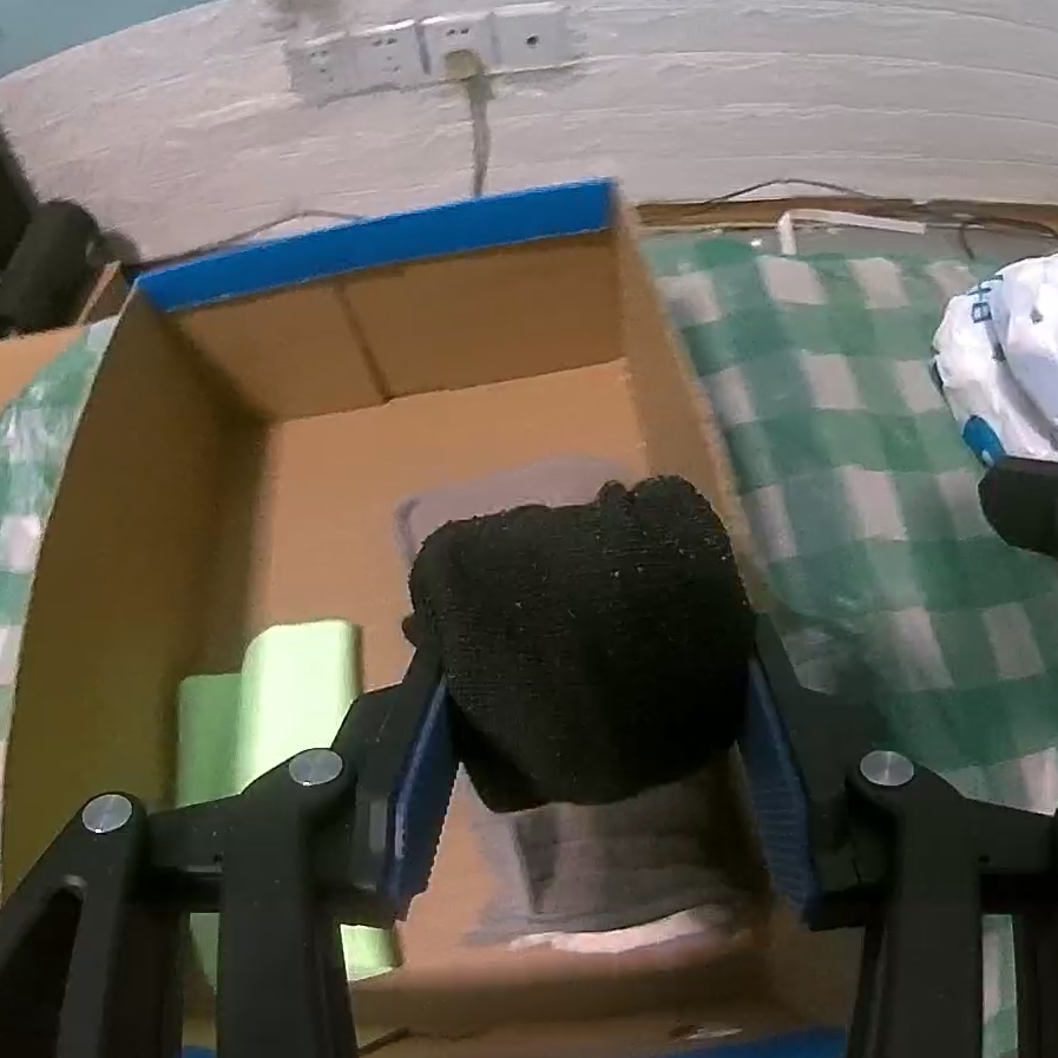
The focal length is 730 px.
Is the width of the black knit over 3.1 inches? No
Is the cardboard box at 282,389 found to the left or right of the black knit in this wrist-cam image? Left
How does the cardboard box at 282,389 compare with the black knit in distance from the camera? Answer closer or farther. Farther
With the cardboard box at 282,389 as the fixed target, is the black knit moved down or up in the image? Up
